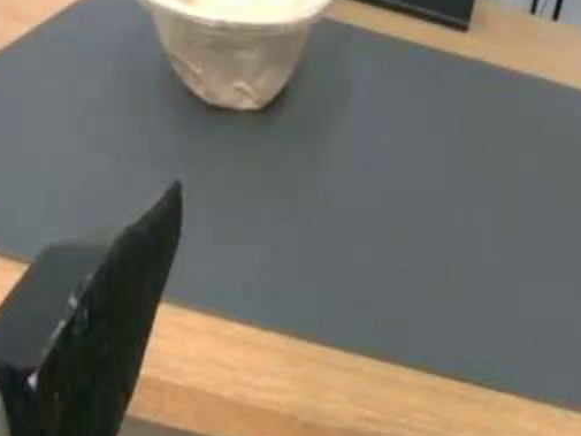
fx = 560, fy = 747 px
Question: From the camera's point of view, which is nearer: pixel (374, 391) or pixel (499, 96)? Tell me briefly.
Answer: It looks like pixel (374, 391) is nearer.

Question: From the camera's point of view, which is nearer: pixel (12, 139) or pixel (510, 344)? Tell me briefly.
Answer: It looks like pixel (510, 344) is nearer.

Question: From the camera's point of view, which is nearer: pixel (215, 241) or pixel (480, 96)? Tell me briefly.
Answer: It looks like pixel (215, 241) is nearer.

